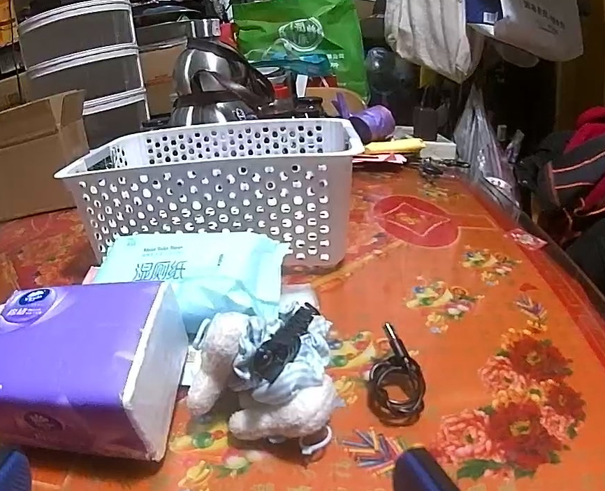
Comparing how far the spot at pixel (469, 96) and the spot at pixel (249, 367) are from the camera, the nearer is the spot at pixel (249, 367).
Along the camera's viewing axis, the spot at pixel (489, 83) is 0.977 m out.
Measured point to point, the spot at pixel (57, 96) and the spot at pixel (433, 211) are 0.591 m apart.
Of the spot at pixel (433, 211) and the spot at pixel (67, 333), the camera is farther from the spot at pixel (433, 211).
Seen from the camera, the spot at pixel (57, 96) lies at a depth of 0.577 m.
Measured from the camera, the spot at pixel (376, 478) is 0.220 m away.
